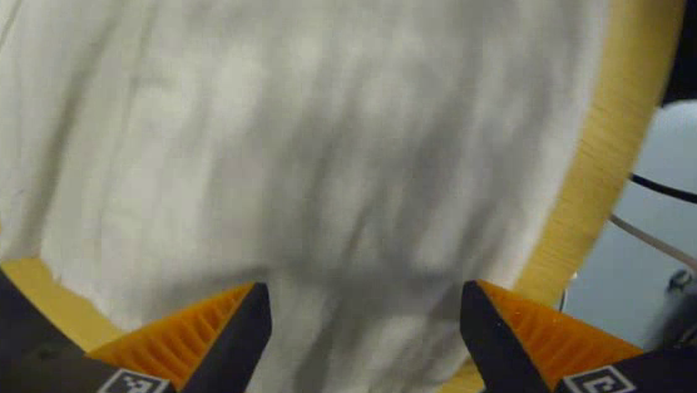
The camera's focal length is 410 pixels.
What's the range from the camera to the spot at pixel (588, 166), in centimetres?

About 16.0 centimetres.

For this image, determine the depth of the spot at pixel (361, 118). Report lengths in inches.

It's 6.6 inches away.

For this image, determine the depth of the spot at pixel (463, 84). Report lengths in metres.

Roughly 0.157 metres from the viewpoint.

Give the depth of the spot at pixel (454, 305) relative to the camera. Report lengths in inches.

Approximately 7.0 inches.

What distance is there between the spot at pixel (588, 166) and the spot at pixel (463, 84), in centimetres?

Looks like 7.4 centimetres.

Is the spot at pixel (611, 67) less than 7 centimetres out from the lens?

no

